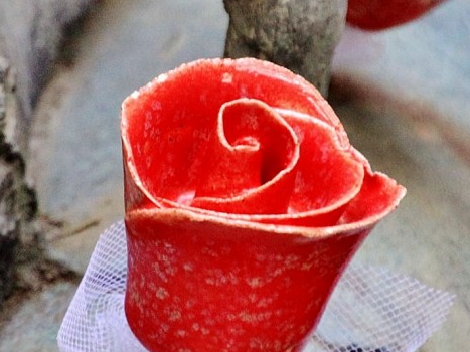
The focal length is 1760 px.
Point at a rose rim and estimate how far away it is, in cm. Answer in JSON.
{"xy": [258, 220], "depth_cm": 31.7}
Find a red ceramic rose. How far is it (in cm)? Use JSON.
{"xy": [238, 217], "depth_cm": 31.8}
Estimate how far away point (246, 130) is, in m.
0.331
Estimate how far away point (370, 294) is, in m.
0.371
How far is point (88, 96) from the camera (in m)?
0.402
